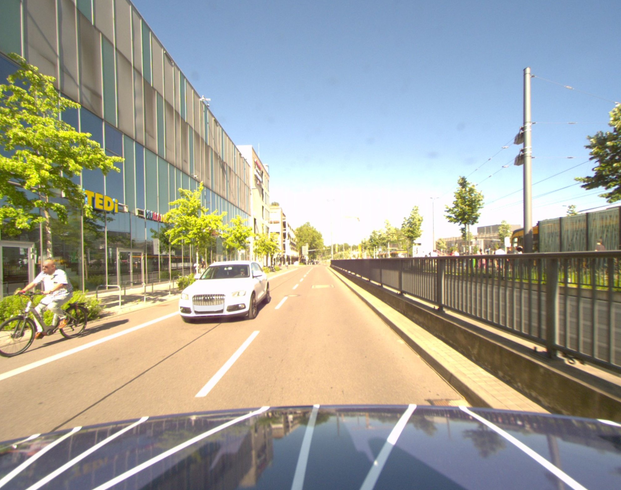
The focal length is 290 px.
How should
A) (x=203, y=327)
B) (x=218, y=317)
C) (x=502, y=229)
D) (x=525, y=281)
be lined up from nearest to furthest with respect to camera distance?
(x=525, y=281), (x=218, y=317), (x=203, y=327), (x=502, y=229)

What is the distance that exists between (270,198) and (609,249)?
198ft

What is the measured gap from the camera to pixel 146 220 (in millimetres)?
19152

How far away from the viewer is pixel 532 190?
503 inches

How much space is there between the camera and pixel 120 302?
12.6m

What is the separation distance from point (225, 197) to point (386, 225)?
820 inches

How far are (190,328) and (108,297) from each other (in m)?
9.25

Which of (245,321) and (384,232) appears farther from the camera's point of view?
(384,232)

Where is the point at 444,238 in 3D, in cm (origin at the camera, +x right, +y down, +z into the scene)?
(2720, -119, 5720)

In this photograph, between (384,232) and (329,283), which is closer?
(329,283)

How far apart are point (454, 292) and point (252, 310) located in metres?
5.14

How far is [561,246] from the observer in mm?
11996

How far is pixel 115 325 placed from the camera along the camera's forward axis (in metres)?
8.41

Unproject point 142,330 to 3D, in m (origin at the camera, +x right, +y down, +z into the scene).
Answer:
(-4.46, 2.29, 7.55)

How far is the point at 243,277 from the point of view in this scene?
363 inches

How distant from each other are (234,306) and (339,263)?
26079 millimetres

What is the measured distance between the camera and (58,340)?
605cm

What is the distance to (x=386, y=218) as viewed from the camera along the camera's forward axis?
3815 cm

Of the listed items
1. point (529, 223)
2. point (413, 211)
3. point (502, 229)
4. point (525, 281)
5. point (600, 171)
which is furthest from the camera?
point (502, 229)

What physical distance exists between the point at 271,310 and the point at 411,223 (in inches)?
878

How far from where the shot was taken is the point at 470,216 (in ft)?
56.2

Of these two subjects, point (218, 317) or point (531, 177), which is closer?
point (218, 317)

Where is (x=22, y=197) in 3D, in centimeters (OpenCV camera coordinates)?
(-776, -124, 797)
